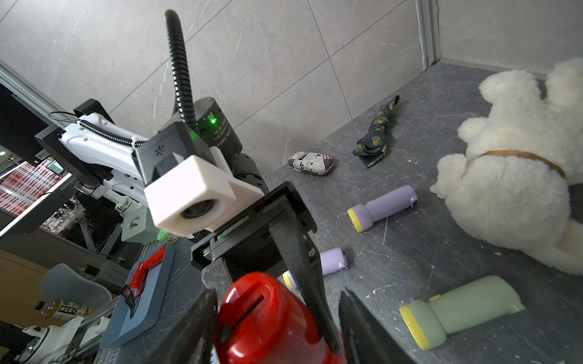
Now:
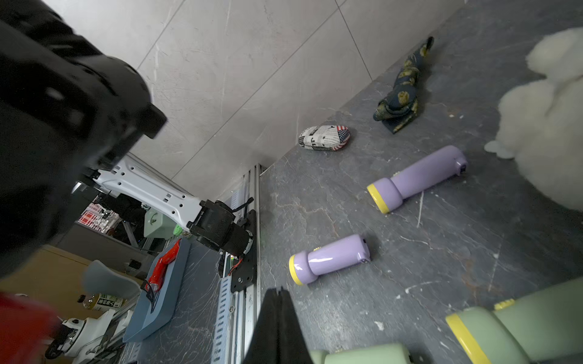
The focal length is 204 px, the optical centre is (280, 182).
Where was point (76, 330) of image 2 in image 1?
[38, 339]
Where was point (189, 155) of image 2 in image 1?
hidden
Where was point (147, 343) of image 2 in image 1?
[126, 348]
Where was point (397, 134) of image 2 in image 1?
[370, 169]
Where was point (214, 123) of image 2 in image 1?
hidden
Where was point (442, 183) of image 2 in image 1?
[401, 212]
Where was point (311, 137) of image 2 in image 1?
[301, 162]
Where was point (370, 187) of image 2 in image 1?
[349, 211]
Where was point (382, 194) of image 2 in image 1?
[359, 217]
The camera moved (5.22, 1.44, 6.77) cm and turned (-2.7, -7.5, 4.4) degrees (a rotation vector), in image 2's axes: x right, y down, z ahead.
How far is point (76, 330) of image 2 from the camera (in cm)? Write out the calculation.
Same point in image 1: (38, 339)
Lens distortion: small, but non-square pixels can throw off triangulation
Depth by eye ≈ 67.4 cm
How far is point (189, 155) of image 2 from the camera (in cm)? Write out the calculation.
Same point in image 1: hidden, so can't triangulate
Depth by eye ≈ 70.4 cm
